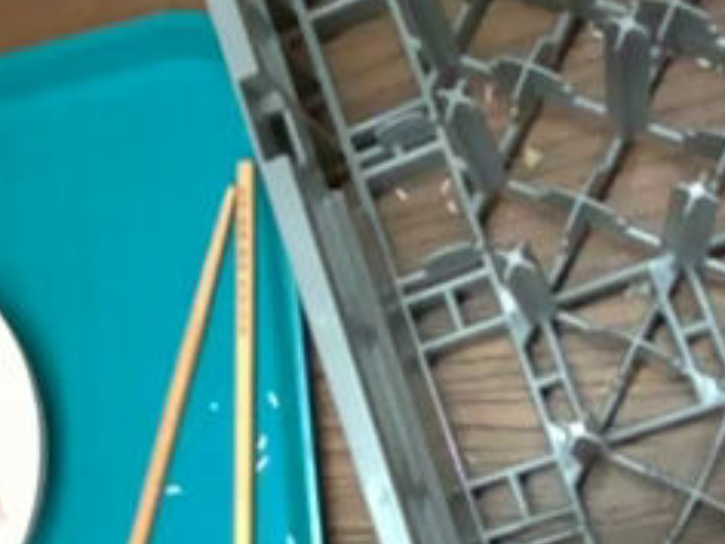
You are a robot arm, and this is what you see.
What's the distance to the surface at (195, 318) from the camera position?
408 millimeters
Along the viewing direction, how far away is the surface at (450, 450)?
369 millimeters
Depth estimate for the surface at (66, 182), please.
442 millimeters
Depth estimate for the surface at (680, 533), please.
342 millimeters
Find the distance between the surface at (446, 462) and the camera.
356 millimeters
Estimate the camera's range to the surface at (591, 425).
354 millimeters
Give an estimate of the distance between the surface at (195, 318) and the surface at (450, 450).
118 millimeters
